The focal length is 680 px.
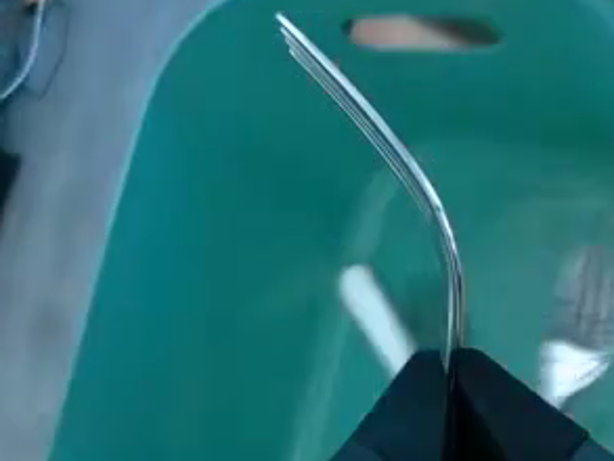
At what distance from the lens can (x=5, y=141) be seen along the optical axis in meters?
2.668

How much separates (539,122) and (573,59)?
2.11 inches

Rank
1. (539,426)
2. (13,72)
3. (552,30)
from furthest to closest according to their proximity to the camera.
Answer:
(13,72), (552,30), (539,426)

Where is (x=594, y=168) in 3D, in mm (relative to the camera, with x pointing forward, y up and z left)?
(258, 24, -113)

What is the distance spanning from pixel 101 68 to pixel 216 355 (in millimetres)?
2173

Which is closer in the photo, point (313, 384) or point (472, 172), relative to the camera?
point (472, 172)

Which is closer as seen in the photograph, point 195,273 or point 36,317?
point 195,273

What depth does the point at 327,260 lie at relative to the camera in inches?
13.10

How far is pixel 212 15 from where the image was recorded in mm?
245

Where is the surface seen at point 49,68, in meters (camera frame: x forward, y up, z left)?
(2.553, 0.577, 0.911)

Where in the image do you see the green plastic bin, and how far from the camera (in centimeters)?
(206, 212), 28.6 centimeters

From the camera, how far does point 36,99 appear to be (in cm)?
256.4

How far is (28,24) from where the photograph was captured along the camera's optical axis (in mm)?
2674

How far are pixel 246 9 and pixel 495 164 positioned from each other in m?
0.124

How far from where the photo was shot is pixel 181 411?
28.1 centimetres

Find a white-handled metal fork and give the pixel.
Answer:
(399, 164)

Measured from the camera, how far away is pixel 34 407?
2133 millimetres

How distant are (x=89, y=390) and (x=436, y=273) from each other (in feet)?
0.497

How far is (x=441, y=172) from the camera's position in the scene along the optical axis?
307mm
